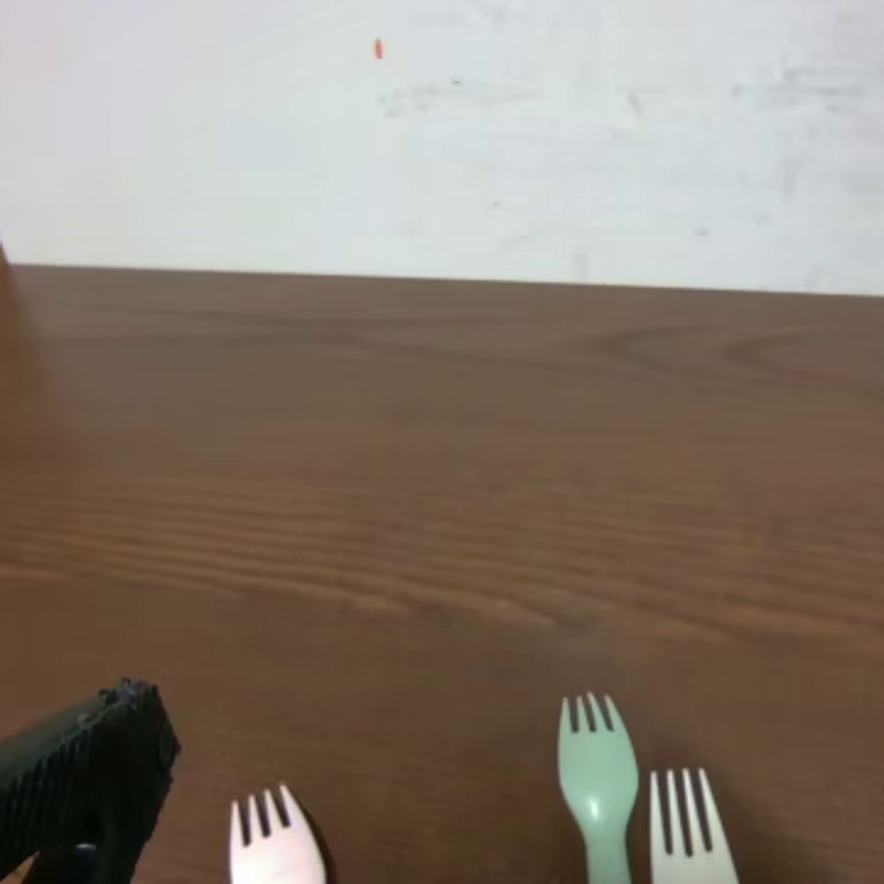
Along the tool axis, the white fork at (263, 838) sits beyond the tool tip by 3.8 in.
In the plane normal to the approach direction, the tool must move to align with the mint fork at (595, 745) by 0.8 in to the right and 5.5 in down.
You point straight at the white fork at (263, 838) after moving 3.3 in to the left and 5.8 in down.
